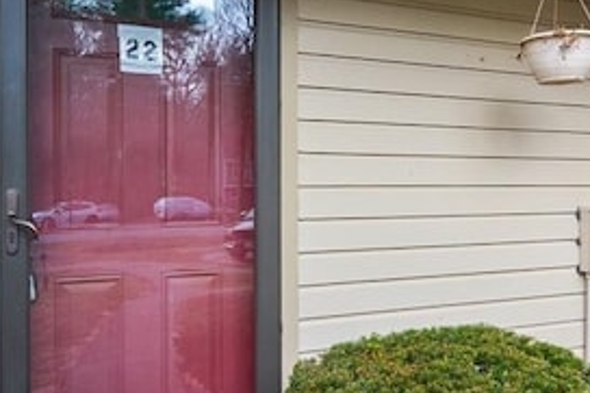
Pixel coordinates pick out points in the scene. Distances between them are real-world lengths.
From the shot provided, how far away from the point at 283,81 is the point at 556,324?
72.5 inches

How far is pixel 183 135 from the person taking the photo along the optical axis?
2693mm

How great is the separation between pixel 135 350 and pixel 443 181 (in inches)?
58.1

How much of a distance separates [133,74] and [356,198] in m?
1.01

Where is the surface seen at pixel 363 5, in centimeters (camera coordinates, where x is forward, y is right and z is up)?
(286, 30, 82)

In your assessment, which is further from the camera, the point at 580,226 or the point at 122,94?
the point at 580,226

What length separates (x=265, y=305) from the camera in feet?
8.91

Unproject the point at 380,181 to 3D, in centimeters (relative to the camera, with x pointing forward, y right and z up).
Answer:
(288, 38, 7)

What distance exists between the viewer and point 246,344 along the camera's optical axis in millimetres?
2784

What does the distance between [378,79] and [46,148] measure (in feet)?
4.38

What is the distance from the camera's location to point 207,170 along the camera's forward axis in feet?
8.95

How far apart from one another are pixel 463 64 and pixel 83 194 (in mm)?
1725

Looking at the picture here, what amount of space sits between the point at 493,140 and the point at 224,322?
1.49 metres

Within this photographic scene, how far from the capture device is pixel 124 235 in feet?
8.61

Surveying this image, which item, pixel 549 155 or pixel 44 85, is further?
pixel 549 155

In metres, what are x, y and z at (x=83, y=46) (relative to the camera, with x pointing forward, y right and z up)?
(2.58, -0.76, 0.55)

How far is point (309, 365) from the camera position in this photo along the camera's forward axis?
2502mm

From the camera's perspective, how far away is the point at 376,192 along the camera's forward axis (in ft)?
9.44

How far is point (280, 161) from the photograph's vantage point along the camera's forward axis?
2724 mm

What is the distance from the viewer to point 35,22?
2.52 metres

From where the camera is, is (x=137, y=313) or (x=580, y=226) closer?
(x=137, y=313)
